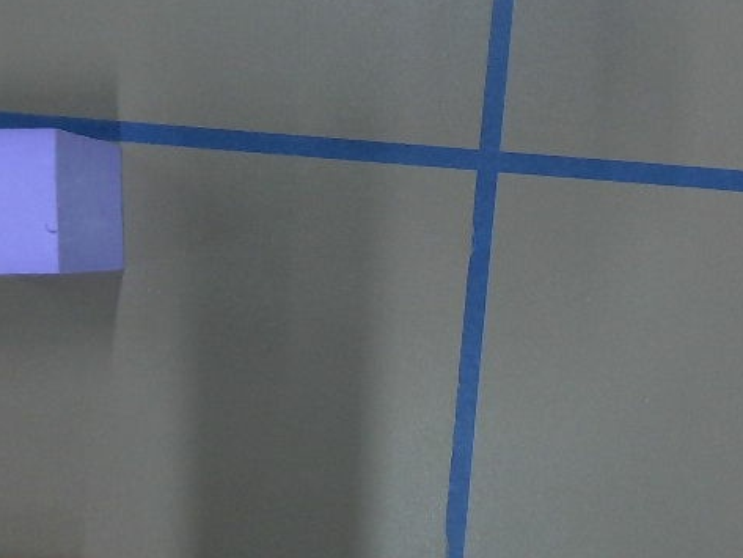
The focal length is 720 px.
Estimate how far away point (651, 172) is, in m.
0.349
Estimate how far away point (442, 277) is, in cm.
35.3
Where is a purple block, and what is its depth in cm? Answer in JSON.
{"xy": [19, 201], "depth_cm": 29.9}
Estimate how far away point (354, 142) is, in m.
0.353
